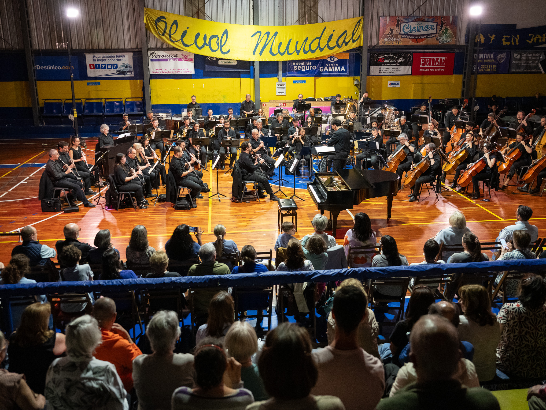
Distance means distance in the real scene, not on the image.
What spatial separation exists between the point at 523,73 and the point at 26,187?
22.0 m

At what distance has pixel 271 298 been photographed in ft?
15.6

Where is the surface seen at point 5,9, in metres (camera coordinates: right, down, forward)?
(-11.24, -8.19, 20.40)

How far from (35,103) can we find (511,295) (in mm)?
21284

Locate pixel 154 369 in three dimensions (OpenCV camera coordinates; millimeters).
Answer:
(-726, 1004, 2970)

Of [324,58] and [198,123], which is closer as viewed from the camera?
[198,123]

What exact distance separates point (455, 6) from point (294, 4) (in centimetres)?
734

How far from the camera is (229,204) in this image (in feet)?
37.5

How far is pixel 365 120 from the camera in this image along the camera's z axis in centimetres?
1795

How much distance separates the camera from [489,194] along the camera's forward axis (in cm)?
1157

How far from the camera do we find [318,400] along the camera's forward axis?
2.20 metres

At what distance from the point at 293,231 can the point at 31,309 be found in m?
3.93

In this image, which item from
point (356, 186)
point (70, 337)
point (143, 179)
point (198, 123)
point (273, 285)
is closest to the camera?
point (70, 337)

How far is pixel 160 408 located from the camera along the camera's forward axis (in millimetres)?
2990

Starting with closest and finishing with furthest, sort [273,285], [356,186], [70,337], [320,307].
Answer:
[70,337]
[273,285]
[320,307]
[356,186]

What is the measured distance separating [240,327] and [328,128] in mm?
14286

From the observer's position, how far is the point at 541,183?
1208cm

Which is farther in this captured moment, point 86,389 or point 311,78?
point 311,78

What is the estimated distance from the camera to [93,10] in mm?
20967

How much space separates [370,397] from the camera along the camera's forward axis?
264 cm

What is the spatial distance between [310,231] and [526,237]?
4639mm

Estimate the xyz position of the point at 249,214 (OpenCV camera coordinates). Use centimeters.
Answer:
(-50, 20, 1064)

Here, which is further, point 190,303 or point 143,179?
point 143,179
